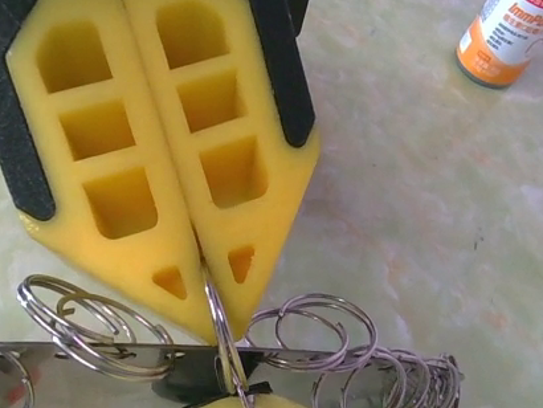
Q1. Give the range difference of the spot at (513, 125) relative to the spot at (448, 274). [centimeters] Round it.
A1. 9 cm

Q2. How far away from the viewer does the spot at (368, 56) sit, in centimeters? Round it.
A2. 40 cm

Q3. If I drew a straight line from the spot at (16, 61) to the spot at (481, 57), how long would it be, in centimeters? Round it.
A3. 38 cm

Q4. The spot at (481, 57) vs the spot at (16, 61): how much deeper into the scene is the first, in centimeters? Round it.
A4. 32 cm

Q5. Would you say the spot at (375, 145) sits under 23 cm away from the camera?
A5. no

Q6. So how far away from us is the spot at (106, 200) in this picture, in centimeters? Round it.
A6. 9 cm

